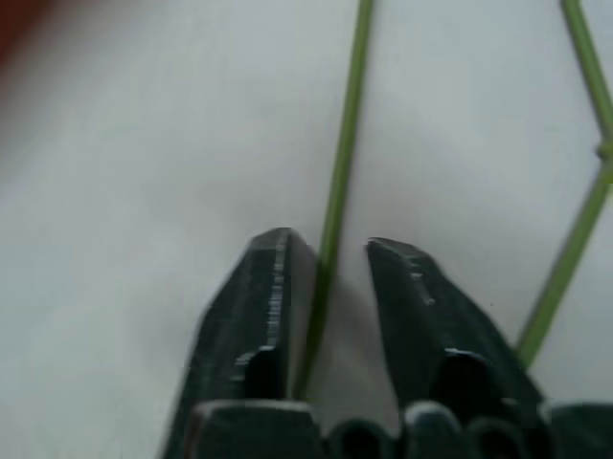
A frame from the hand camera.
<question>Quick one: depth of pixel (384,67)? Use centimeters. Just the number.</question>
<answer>11.1</answer>
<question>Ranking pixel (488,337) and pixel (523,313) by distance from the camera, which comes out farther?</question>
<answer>pixel (523,313)</answer>
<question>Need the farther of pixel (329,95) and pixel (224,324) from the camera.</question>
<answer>pixel (329,95)</answer>
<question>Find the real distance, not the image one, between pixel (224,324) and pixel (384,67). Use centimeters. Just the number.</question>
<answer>8.8</answer>
